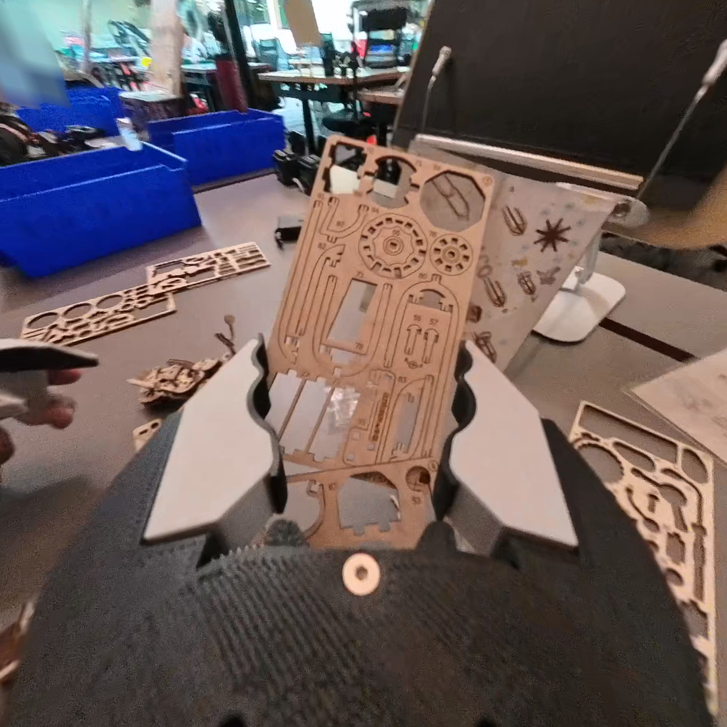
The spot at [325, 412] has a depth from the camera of 27.5 cm.
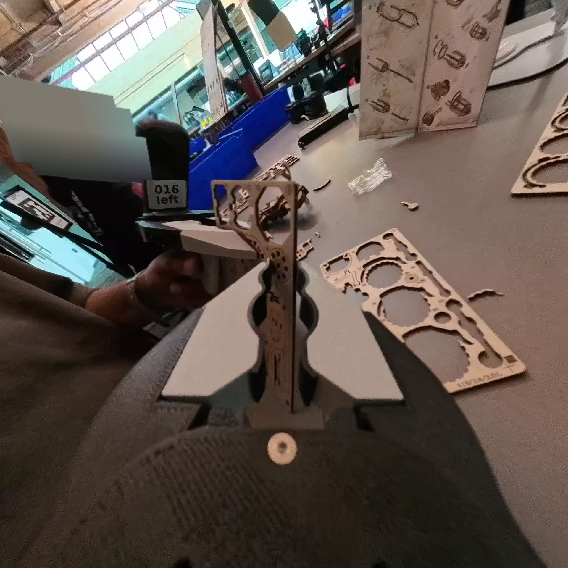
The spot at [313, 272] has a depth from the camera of 12.1 cm.
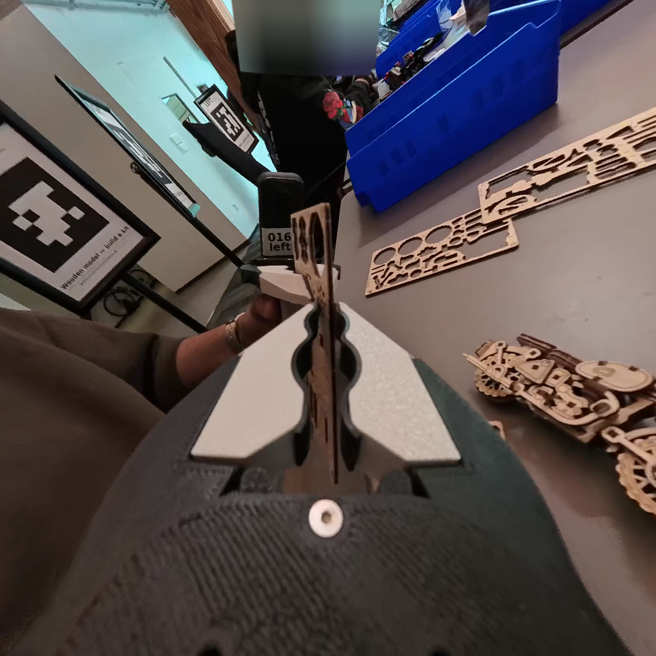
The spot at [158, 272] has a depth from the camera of 423.8 cm.
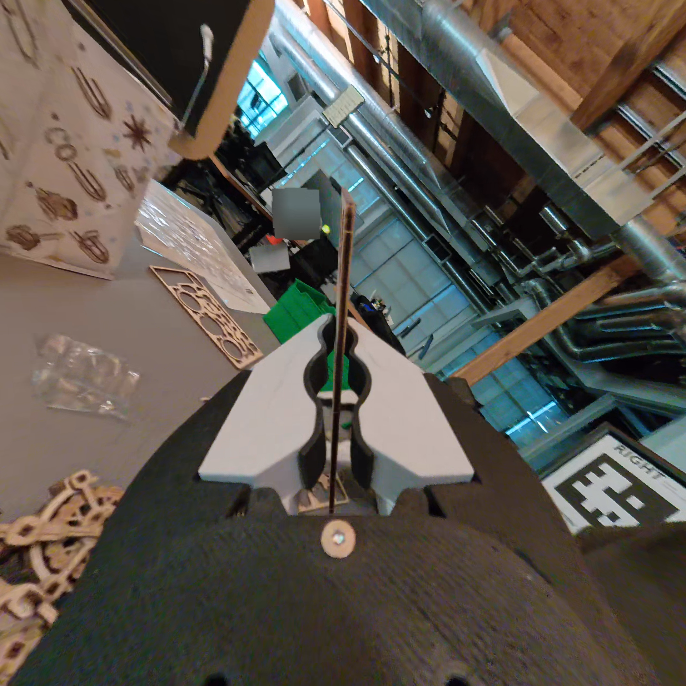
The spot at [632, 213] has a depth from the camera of 203.6 cm.
